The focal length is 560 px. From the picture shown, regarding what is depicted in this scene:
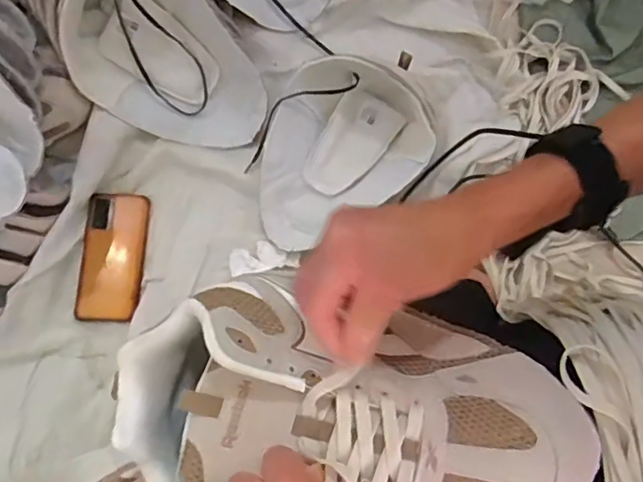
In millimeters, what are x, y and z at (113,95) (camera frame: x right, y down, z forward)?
(-260, -183, 731)

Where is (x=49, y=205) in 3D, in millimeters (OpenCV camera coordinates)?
(-332, -43, 714)

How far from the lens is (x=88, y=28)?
0.74 metres

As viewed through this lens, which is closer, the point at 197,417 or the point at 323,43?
the point at 197,417

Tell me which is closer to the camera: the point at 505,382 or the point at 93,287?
the point at 505,382

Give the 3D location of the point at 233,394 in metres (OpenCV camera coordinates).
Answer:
(-0.049, 0.086, 0.315)

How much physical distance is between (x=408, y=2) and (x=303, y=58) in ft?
0.54

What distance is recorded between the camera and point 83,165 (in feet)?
2.35

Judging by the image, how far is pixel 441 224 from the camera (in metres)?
0.28

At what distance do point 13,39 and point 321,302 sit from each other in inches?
22.65

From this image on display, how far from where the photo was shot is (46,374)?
69.9 cm

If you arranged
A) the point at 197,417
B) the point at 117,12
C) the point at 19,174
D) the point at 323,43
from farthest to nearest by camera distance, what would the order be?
the point at 323,43 → the point at 117,12 → the point at 19,174 → the point at 197,417

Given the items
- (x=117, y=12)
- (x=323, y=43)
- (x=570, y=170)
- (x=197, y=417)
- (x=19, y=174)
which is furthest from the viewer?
(x=323, y=43)

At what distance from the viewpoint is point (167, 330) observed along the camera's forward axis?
345 mm

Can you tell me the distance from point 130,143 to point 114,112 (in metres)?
0.05

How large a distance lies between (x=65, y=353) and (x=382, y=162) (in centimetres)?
45.8

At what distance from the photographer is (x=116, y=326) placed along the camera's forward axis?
0.72 metres

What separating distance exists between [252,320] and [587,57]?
0.66m

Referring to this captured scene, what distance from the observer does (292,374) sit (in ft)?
0.99

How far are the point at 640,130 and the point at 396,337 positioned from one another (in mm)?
177

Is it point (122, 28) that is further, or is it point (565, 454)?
point (122, 28)

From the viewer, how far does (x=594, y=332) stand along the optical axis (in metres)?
0.34

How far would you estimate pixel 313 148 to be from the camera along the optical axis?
734 mm
